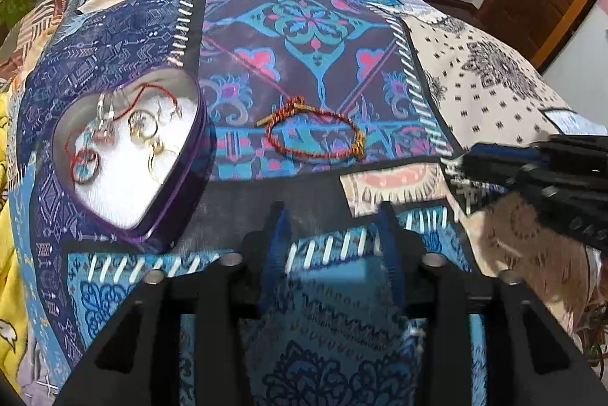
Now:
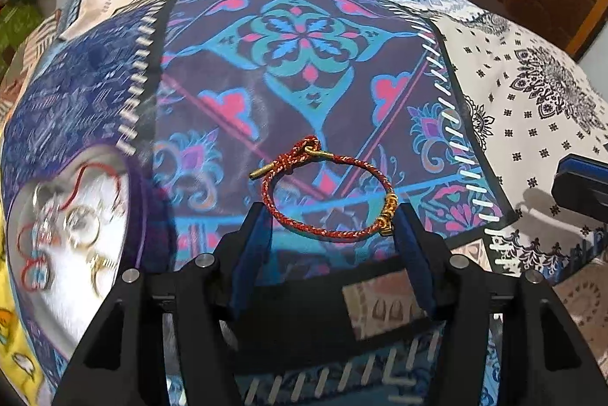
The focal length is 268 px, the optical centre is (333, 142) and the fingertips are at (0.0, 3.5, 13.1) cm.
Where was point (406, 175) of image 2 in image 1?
[380, 116]
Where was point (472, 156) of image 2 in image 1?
[429, 111]
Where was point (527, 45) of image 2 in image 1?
[478, 39]
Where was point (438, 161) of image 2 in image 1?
[404, 111]
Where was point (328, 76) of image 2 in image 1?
[327, 46]
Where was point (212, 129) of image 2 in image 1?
[244, 73]
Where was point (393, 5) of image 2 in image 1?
[373, 6]
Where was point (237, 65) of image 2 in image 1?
[264, 33]
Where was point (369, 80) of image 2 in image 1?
[355, 52]
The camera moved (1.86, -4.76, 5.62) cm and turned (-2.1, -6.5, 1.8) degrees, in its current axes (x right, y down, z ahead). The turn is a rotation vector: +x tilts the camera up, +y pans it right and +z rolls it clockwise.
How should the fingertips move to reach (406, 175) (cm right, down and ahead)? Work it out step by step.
Match in image 1: (380, 116)
Lens distortion: small
Corrected for the turn = (380, 116) rotated by (2.1, 6.5, -1.8) degrees = (411, 103)
Shift in y = 103 - 175 = -72 px
Pixels from centre = 103 - 142 = -39 px
Depth = (focal length × move down - pixels from centre × move ahead) / shift = (268 × (-4.76) - (-39) × 5.62) / (-72) = (-1275.68 - (-219.18)) / (-72) = -1056.5 / (-72) = 14.7 cm
Right of the camera = (x - centre x) × depth / focal length = (406 - 333) × 14.7 / 268 = 4.0 cm
Down from the camera = (y - centre y) × depth / focal length = (175 - 142) × 14.7 / 268 = 1.8 cm
Offset = (right, down, depth) - fingertips = (4.0, 1.8, 14.7) - (0.0, 3.5, 13.1) = (4.0, -1.7, 1.6) cm
Would closing now pinch that exact spot? no
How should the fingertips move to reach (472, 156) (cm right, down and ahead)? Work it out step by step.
Match in image 1: (429, 111)
Lens distortion: too large to triangulate
Depth ≈ 15.6 cm
Right of the camera ≈ 9.0 cm
Down from the camera ≈ 0.9 cm
Offset = (right, down, depth) - fingertips = (9.0, 0.9, 15.6) - (0.0, 3.5, 13.1) = (9.0, -2.6, 2.5) cm
Would closing now pinch that exact spot? no
